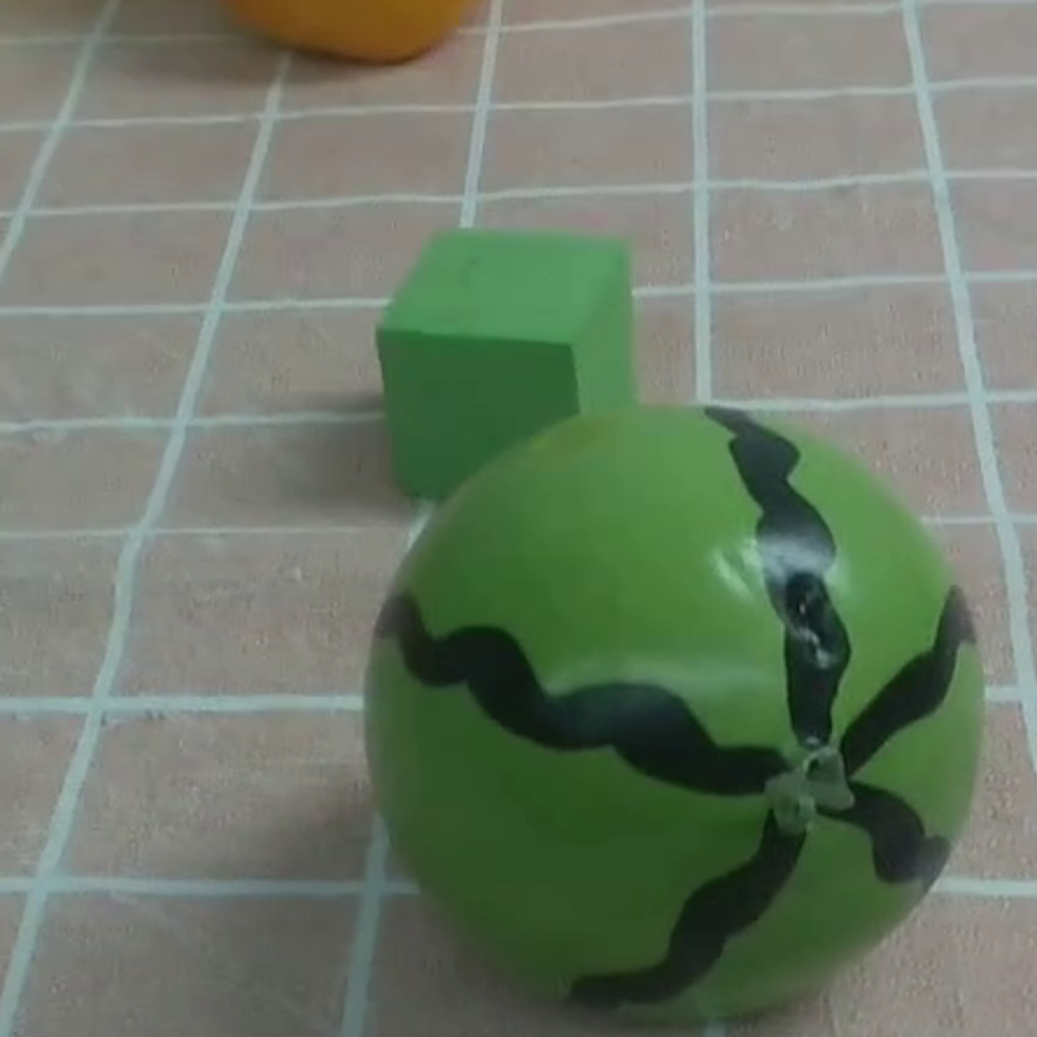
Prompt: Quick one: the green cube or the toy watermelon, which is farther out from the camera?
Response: The green cube.

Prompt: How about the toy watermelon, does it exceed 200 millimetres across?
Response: No.

